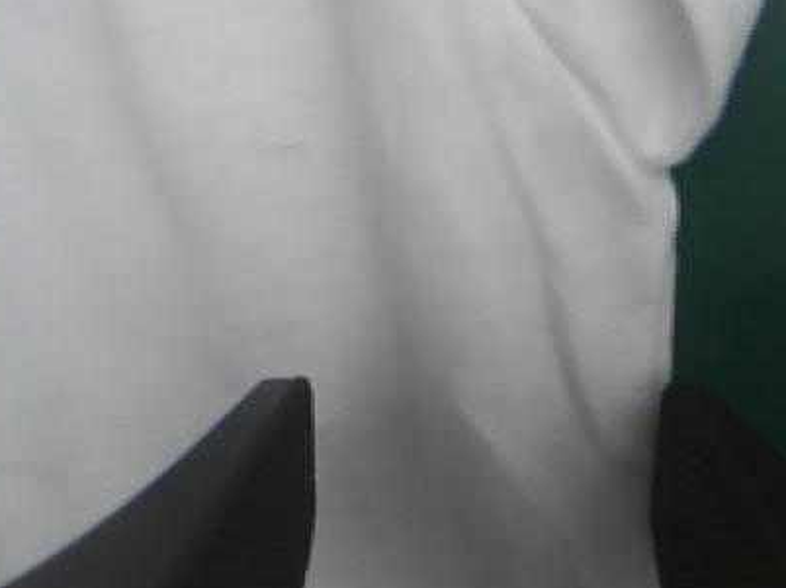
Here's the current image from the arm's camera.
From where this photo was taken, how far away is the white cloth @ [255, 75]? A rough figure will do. Maybe 14 cm.
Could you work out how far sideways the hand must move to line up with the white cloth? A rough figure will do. My estimate is 3 cm to the left.
